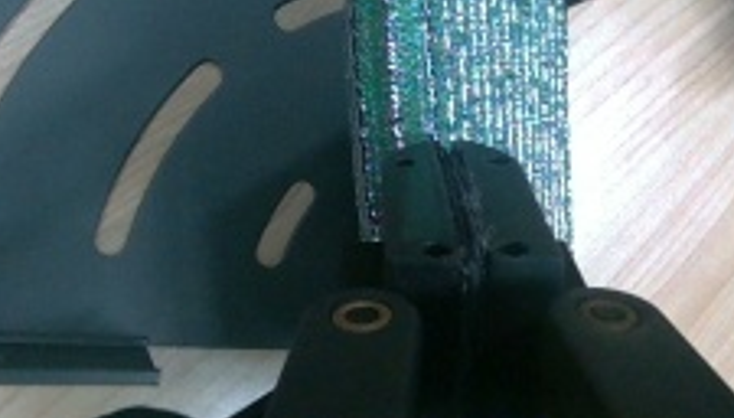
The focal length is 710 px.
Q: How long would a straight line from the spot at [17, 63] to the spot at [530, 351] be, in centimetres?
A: Going straight from the spot at [17, 63] to the spot at [530, 351] covers 14.6 centimetres.
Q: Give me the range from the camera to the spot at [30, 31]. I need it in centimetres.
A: Along the camera's viewing axis, the spot at [30, 31] is 17.2 centimetres out.
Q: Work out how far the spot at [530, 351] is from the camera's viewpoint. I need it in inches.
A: In camera coordinates, the spot at [530, 351] has a depth of 3.2 inches.
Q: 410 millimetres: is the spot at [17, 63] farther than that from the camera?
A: no
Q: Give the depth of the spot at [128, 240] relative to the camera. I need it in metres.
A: The distance from the camera to the spot at [128, 240] is 0.182 metres.
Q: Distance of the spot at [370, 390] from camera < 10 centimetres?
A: yes
